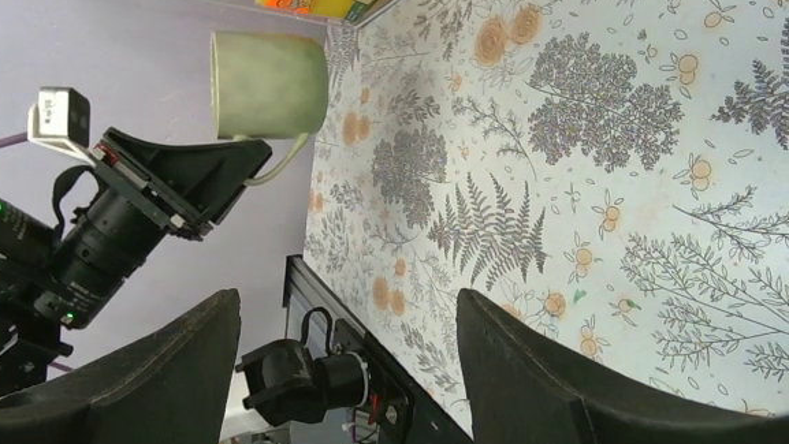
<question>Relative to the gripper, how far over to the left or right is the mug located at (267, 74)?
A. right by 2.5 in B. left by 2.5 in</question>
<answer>B</answer>
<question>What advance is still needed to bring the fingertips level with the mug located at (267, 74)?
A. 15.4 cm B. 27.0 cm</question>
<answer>B</answer>
